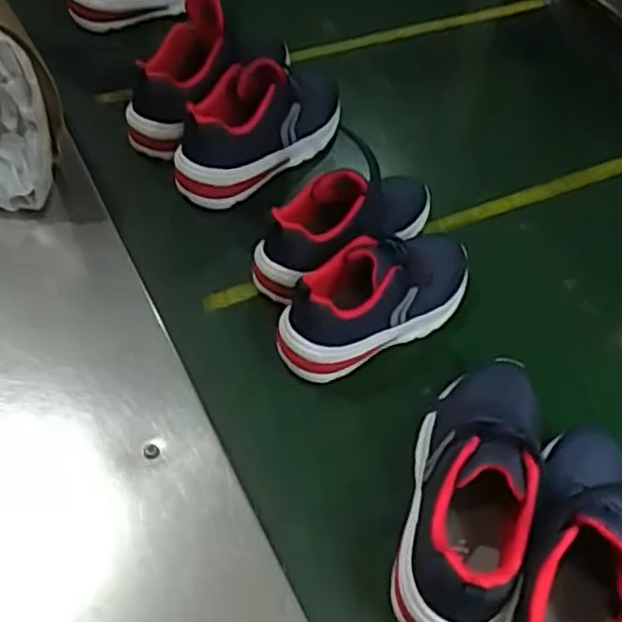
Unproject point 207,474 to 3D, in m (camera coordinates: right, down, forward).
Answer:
(-0.080, 0.126, 0.543)

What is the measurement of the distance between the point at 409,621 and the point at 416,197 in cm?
39.6

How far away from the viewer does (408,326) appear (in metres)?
0.627

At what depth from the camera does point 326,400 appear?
2.024 feet

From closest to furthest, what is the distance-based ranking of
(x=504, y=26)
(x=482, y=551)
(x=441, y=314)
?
(x=482, y=551) → (x=441, y=314) → (x=504, y=26)

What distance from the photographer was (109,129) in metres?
0.769

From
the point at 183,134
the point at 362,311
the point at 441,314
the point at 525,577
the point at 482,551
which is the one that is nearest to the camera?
the point at 525,577

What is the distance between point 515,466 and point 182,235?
0.410 metres

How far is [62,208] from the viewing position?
2.368ft

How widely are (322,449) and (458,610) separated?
197mm

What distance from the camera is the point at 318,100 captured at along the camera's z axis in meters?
0.879

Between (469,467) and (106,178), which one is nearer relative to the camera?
(469,467)

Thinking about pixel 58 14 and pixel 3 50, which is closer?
pixel 3 50

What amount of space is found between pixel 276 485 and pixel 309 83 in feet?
1.673

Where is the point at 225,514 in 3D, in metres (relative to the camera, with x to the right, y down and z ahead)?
(-0.065, 0.155, 0.533)

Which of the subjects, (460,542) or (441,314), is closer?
(460,542)

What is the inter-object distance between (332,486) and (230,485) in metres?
0.097

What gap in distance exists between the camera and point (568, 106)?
1.125 m

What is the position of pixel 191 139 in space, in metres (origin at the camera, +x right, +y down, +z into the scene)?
(-0.124, -0.178, 0.744)

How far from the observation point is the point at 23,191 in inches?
25.53

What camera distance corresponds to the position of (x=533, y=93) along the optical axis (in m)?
1.115

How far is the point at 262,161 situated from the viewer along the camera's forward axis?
2.429 feet

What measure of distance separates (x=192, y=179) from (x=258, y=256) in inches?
4.95
